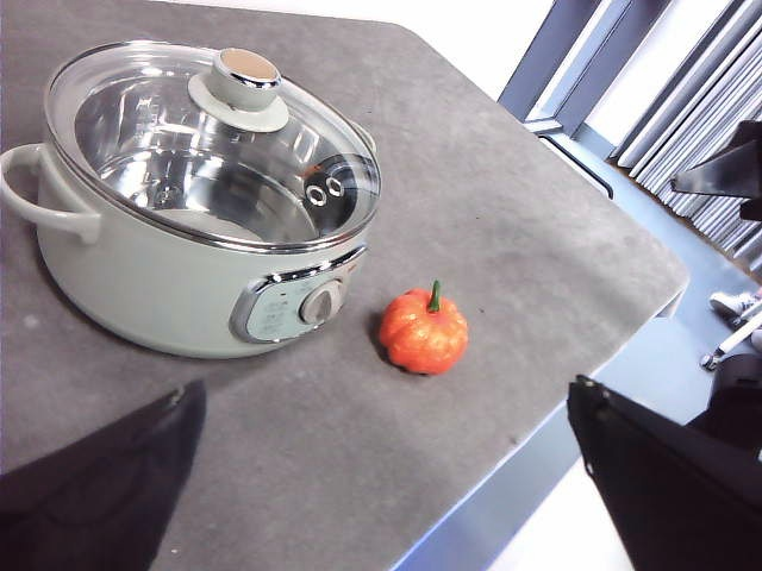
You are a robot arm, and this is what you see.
Query: State whether the knob @ (324,302) appears left or right of the gripper.
a. right
b. left
Result: b.
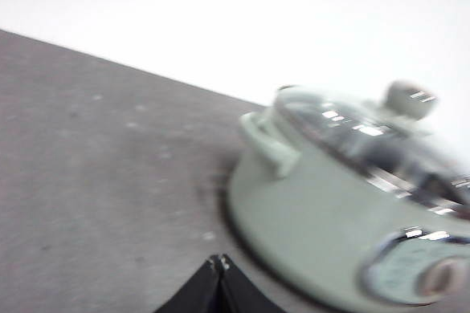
Query: State whether the knob @ (410,100) appears left or right of the gripper.
a. left
b. right
Result: b.
